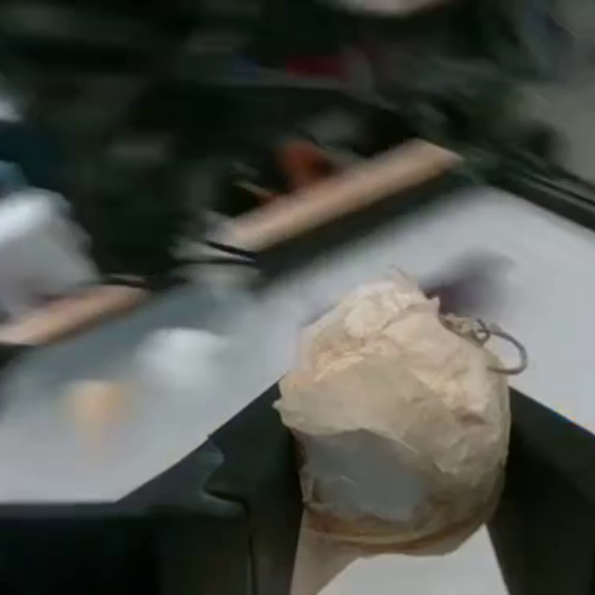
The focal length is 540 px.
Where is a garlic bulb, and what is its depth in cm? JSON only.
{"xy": [392, 418], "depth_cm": 7.8}
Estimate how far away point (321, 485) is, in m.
0.08
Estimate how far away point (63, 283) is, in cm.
213.3
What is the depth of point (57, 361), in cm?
43.5
